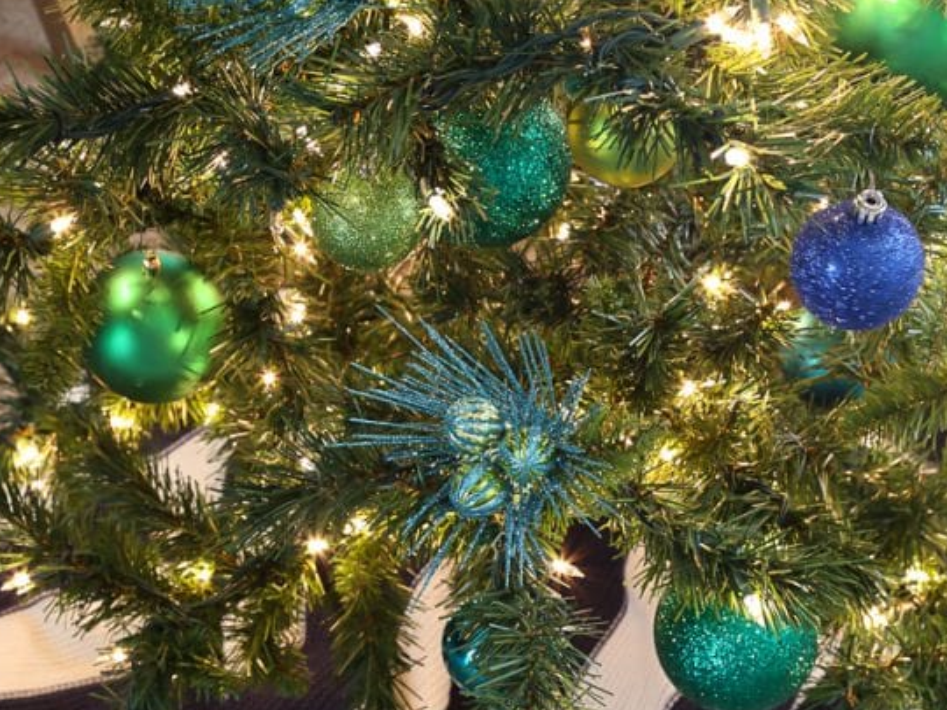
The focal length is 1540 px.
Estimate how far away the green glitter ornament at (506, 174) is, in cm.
69.1
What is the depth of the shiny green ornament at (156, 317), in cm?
76.5
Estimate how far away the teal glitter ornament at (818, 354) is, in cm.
80.3
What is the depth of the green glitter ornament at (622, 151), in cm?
79.1
